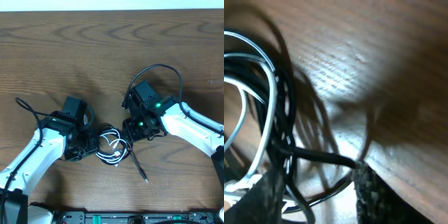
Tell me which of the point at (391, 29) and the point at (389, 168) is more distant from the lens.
The point at (389, 168)

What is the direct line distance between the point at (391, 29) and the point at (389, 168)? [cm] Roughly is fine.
Roughly 7cm

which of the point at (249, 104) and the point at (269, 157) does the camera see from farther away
The point at (249, 104)

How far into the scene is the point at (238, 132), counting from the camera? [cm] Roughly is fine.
Roughly 14cm

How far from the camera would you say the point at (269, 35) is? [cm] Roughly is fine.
Roughly 11cm

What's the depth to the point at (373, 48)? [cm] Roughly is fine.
Roughly 9cm

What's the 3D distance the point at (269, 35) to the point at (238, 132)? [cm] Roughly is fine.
Roughly 7cm

